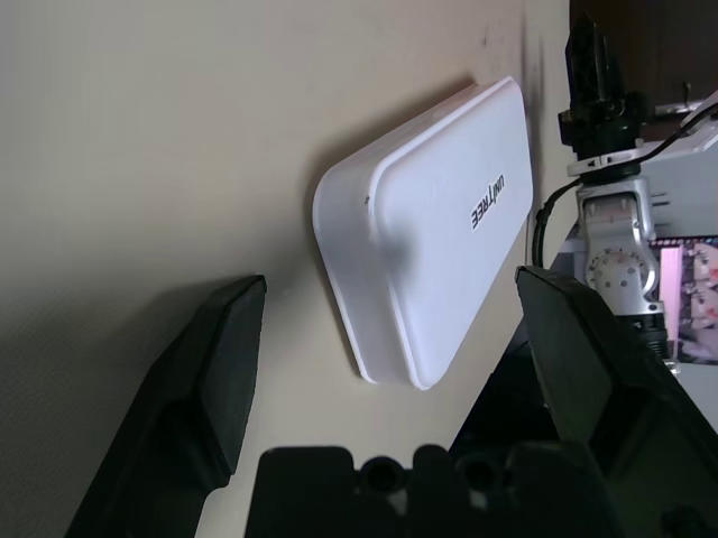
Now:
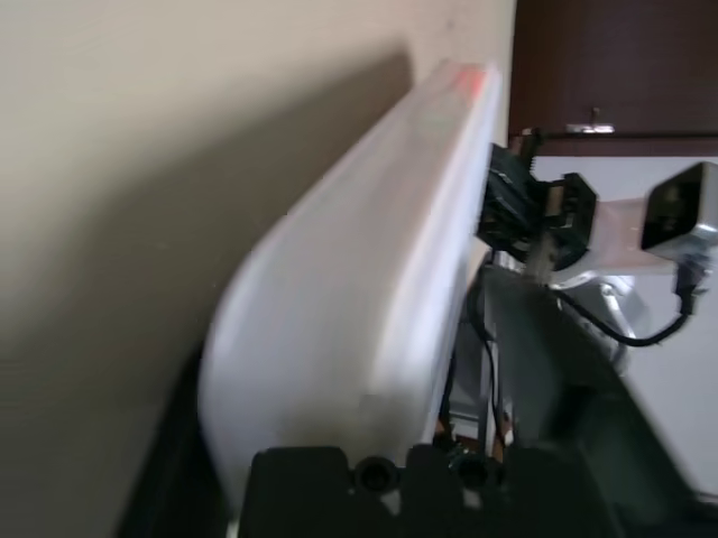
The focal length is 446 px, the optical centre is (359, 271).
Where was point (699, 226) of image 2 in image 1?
out of view
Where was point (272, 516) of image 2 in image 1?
on the gripper
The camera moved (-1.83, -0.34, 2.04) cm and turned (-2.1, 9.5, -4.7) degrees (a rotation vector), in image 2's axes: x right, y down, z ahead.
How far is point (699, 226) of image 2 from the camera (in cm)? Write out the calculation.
Same point in image 1: out of view, so can't triangulate
Depth ≈ 21.6 cm
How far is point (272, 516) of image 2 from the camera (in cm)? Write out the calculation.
Same point in image 1: it moves with the camera, so can't triangulate
Depth ≈ 5.7 cm
